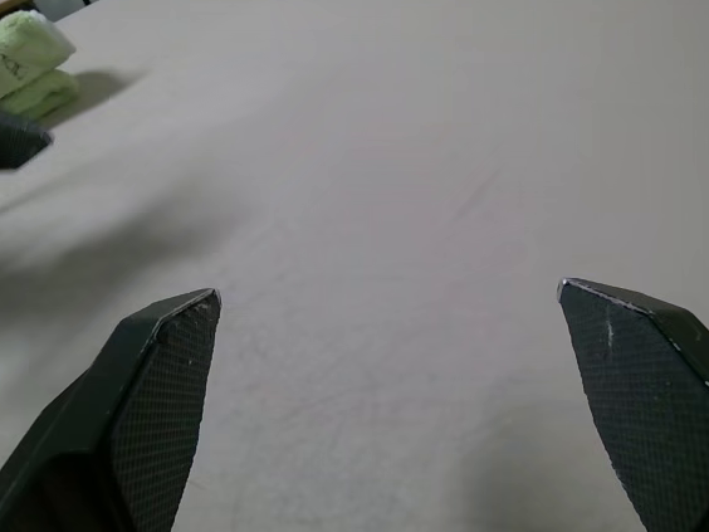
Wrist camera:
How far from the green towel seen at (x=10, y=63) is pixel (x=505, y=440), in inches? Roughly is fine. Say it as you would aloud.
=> seventeen inches
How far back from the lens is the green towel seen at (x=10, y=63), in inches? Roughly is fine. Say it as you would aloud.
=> fourteen inches
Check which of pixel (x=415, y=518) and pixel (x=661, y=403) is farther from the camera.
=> pixel (x=415, y=518)
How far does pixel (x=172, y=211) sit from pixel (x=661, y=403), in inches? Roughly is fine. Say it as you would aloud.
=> nine inches
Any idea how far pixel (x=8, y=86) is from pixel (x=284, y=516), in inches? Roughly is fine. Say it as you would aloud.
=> fifteen inches
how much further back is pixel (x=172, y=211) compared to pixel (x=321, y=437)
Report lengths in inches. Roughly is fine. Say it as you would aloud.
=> four inches
